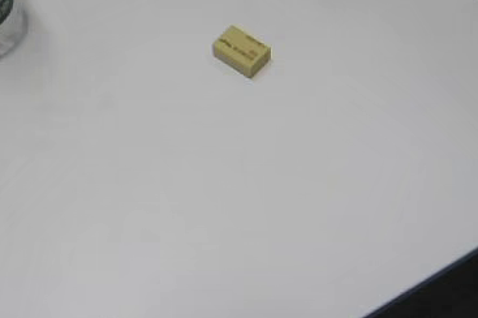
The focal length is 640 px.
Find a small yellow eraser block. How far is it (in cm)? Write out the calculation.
Location: (236, 48)
Opposite edges: (220, 38), (263, 65)
Size in the image = sqrt((263 - 220)^2 + (65 - 38)^2) = 51 px
True size: about 3.3 cm
Distance = focal length * true size / size in the image = 640 * 3.3 / 51 = 41.4 cm
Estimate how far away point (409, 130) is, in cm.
38.4
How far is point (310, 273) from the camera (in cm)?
34.3
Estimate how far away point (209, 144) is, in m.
0.38
